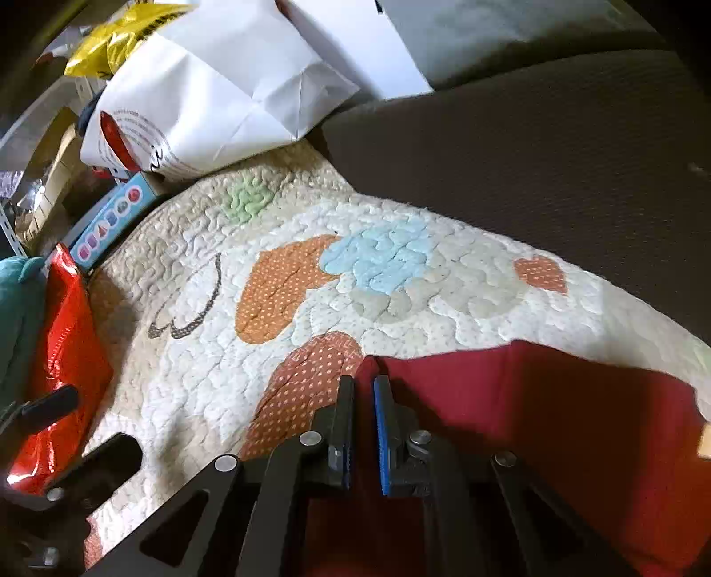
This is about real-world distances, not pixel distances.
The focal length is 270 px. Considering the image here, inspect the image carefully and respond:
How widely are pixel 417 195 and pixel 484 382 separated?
20.8 cm

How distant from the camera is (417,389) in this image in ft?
0.392

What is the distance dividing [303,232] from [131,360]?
24.1cm

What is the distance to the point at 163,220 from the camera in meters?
0.315

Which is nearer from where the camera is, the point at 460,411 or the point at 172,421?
the point at 460,411

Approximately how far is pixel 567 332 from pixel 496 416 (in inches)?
2.84

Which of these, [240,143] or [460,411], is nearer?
[460,411]

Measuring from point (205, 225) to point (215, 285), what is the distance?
142 mm

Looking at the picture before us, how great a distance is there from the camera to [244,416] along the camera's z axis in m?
0.150

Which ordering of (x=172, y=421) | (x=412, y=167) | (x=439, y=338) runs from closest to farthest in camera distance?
(x=439, y=338) < (x=172, y=421) < (x=412, y=167)

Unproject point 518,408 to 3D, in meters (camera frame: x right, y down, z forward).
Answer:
(0.065, 0.038, 0.092)

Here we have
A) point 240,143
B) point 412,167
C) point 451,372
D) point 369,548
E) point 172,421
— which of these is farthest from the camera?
point 240,143

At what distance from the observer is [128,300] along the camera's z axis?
284mm

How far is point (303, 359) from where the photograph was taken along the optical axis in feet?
0.531

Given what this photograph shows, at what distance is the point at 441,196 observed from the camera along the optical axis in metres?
0.228

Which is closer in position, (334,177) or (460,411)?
(460,411)

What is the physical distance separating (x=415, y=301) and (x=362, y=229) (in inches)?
3.88

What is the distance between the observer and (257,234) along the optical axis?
0.286 metres

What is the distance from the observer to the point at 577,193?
12.8cm

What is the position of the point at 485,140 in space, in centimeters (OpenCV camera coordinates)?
(9.9, -13.4, 16.3)

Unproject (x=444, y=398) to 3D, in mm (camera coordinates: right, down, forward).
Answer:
(37, 36, 108)

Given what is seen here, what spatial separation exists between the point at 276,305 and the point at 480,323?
14.1 cm

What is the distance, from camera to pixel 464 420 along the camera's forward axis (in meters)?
0.098
